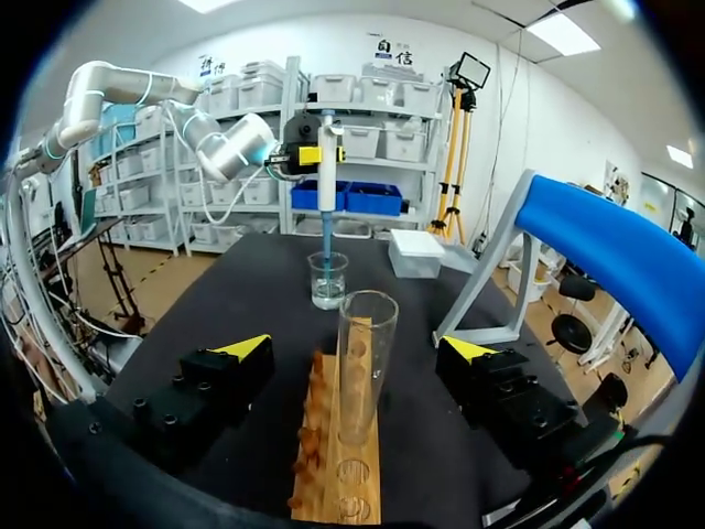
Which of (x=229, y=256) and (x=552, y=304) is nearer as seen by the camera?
(x=229, y=256)

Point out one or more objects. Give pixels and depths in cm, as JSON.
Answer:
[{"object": "tube", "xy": [365, 365], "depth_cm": 8.9}]

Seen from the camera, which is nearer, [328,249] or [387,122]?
[328,249]

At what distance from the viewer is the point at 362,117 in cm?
181.1

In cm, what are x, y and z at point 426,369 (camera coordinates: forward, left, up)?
(28.3, -9.5, -15.4)

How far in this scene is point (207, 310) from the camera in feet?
1.14

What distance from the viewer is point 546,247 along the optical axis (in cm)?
225.3

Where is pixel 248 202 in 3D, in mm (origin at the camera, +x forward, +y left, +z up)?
(1810, 940, 478)

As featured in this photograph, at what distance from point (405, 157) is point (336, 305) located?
1481 millimetres

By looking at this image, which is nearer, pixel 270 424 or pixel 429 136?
pixel 270 424

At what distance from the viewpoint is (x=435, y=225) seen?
1.66 metres

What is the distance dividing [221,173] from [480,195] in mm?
2476

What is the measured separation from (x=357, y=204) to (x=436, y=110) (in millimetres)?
1013

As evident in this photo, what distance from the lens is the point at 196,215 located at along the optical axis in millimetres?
2142

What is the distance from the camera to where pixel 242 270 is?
0.48 metres

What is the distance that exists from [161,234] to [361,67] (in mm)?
2931

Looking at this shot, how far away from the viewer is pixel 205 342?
0.28m

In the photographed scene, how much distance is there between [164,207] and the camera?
69.64 inches
